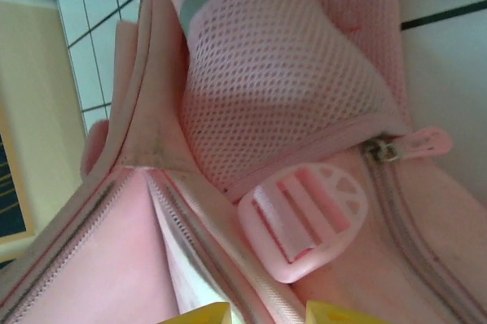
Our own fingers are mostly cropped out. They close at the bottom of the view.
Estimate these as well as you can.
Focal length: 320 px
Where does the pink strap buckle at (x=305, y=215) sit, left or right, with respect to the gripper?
right

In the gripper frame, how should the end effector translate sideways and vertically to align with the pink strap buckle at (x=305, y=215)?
right 12 mm, up 21 mm

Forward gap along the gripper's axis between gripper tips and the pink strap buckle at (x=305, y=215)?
23 mm

